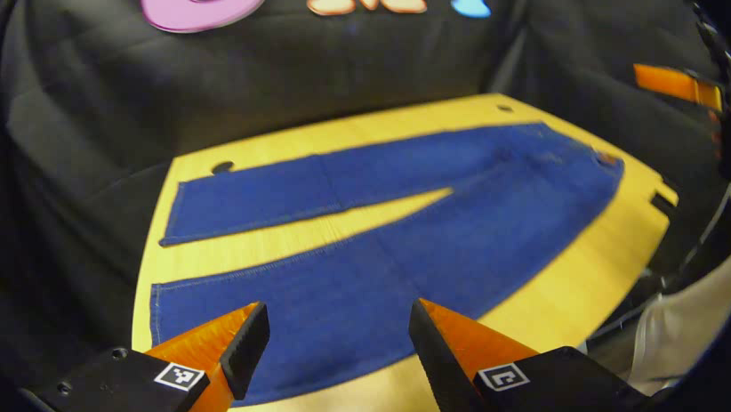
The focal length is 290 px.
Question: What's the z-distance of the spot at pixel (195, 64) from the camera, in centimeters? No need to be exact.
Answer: I'd estimate 42 cm.

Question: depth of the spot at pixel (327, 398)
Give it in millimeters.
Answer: Close to 181 mm.

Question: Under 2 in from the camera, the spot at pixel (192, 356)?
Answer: No.

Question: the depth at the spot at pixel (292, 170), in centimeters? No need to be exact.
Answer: The spot at pixel (292, 170) sits about 46 cm away.

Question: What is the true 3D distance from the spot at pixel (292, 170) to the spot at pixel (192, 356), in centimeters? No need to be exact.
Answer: Somewhere around 41 cm.

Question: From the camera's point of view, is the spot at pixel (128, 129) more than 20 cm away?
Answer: Yes.

